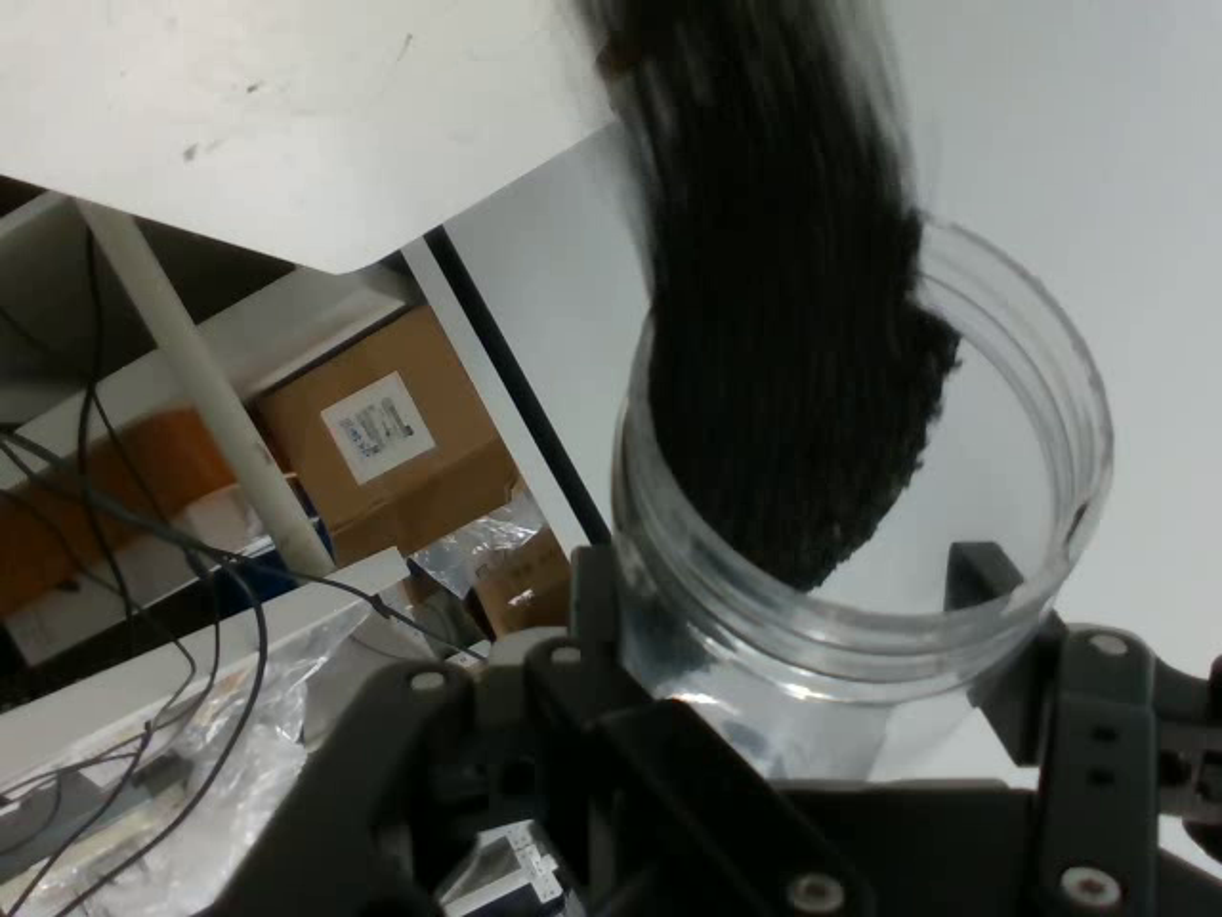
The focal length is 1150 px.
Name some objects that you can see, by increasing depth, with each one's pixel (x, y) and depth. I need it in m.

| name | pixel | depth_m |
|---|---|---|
| brown cardboard box | [390, 438] | 1.237 |
| clear plastic bag | [459, 558] | 1.332 |

